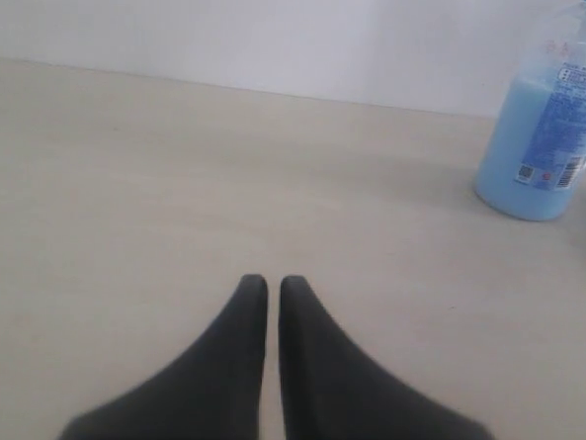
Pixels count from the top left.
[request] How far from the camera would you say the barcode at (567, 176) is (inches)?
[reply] About 18.3 inches.
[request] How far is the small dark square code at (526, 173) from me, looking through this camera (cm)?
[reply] About 46.3 centimetres.
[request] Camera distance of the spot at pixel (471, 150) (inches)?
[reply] About 23.9 inches.
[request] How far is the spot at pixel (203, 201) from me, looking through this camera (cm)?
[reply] About 45.9 centimetres.
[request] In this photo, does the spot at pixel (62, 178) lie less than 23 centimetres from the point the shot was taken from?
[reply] No.
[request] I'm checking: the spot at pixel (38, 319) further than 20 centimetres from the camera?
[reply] Yes.
